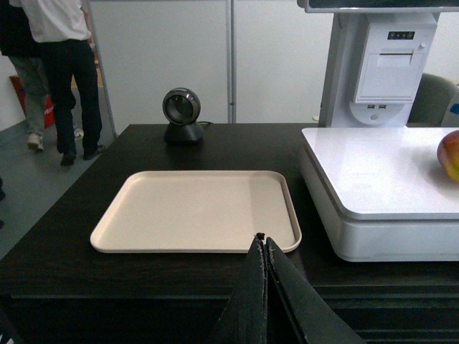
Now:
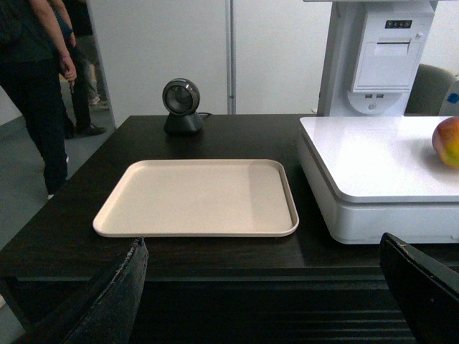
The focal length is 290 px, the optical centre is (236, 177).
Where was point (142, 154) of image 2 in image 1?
[142, 164]
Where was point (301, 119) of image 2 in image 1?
[303, 130]
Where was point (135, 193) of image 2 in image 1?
[134, 206]
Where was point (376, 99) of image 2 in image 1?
[379, 110]
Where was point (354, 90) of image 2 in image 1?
[356, 101]
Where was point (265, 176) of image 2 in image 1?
[266, 188]
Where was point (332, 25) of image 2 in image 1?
[334, 36]
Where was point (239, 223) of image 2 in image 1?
[240, 239]
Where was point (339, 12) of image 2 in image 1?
[341, 23]
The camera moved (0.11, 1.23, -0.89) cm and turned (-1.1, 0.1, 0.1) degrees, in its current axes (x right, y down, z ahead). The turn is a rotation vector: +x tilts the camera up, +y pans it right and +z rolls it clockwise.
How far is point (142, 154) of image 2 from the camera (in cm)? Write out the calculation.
Same point in image 1: (142, 164)
Lens distortion: small
Without the rotation = (142, 164) rotated by (1.1, -0.1, -0.1) degrees = (141, 159)
Shift in y = 159 - 154 = 5 px, too small to triangulate
Estimated depth ≈ 64.5 cm
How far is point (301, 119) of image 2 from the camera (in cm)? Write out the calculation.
Same point in image 1: (303, 130)
Lens distortion: small
Without the rotation = (303, 130) rotated by (1.1, -0.1, -0.1) degrees = (303, 124)
Shift in y = 124 - 119 = 5 px, too small to triangulate
Estimated depth ≈ 56.6 cm
